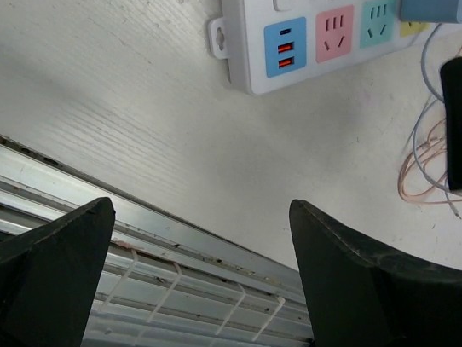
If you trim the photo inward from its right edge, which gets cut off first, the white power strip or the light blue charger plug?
The light blue charger plug
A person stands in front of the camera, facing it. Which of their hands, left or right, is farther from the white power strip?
Right
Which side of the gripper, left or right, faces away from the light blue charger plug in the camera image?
Left
